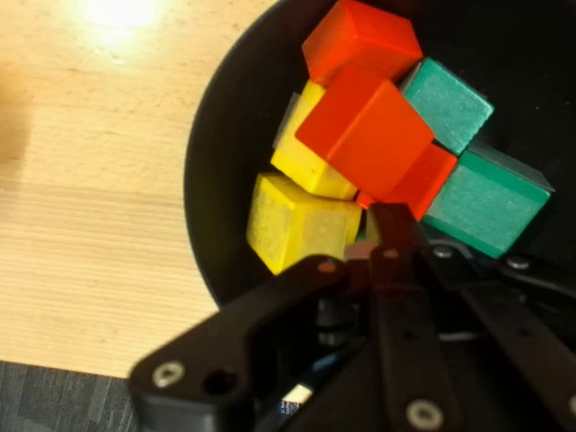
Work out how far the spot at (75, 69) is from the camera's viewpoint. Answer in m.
roughly 0.260m
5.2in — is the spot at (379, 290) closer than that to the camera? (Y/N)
Y
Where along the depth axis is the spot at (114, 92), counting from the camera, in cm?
roughly 25.6cm
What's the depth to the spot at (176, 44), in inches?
roughly 9.5in
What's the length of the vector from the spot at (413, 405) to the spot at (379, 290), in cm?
roughly 3.6cm
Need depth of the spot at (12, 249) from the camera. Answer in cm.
roughly 29.9cm
